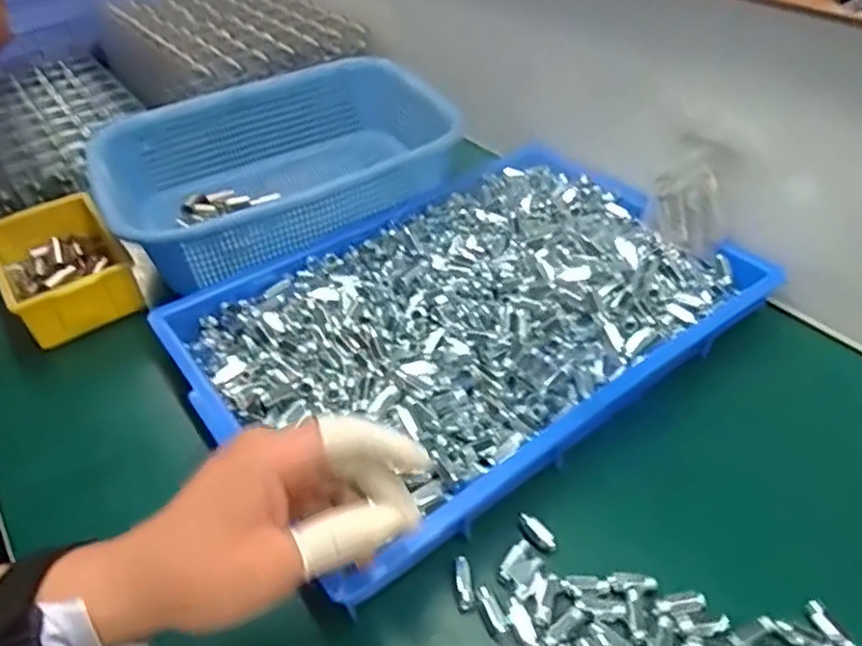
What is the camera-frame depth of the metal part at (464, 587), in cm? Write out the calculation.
Edge pixels: (460, 555), (468, 611)
Real span across the line of sight ≈ 3.3 cm
Span in pixels = √((468 - 460)² + (611 - 555)²) = 57 px
Focal length ≈ 640 px
Depth = focal length × real span / span in pixels = 640 × 3.3 / 57 = 37.1 cm
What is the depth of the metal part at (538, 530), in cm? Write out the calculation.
Edge pixels: (519, 515), (555, 551)
Real span across the line of sight ≈ 3.2 cm
Span in pixels = √((555 - 519)² + (551 - 515)²) = 51 px
Depth = focal length × real span / span in pixels = 640 × 3.2 / 51 = 40.2 cm
